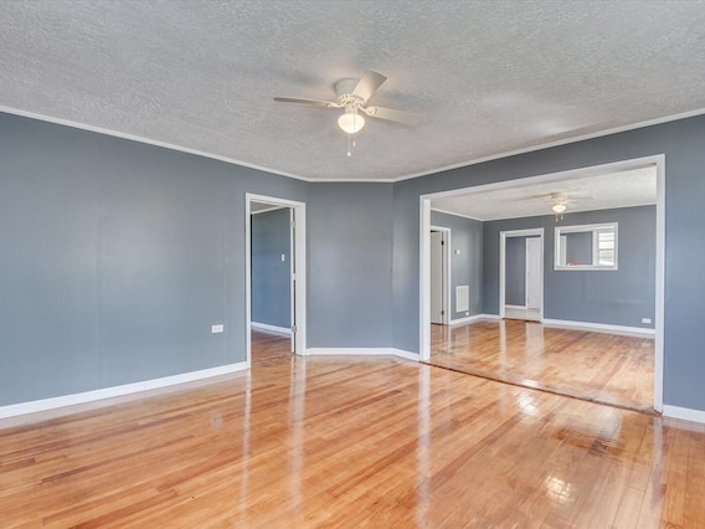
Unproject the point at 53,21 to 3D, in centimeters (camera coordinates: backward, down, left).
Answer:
(-200, -131, 160)

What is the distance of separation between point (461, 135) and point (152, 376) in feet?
13.3

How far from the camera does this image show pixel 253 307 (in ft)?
24.9

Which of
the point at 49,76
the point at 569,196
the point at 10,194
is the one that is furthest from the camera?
the point at 569,196

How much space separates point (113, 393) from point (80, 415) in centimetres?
43

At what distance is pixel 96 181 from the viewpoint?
3.57 metres

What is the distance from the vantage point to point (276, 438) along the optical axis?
8.90 feet

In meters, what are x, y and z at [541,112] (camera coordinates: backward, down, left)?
(-2.91, -1.28, -1.60)

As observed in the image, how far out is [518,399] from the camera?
11.3 feet

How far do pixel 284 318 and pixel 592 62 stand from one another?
19.4 ft

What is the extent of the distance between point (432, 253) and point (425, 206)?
3.21 m

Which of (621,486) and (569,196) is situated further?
(569,196)

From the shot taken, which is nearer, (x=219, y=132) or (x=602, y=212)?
(x=219, y=132)

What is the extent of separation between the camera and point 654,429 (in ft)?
9.01

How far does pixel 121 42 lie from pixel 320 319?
3.93 metres

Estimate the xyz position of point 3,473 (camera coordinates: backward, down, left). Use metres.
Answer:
(-2.32, 1.30, 2.16)

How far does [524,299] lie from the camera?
10.5 m

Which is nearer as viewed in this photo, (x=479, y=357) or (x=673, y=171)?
(x=673, y=171)

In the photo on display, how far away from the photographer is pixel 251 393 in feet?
12.3

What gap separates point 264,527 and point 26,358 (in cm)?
280

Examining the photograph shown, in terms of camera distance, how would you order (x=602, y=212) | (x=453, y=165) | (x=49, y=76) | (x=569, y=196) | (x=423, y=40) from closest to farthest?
1. (x=423, y=40)
2. (x=49, y=76)
3. (x=453, y=165)
4. (x=569, y=196)
5. (x=602, y=212)

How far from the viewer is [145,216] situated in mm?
3867

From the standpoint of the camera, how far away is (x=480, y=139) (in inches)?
141
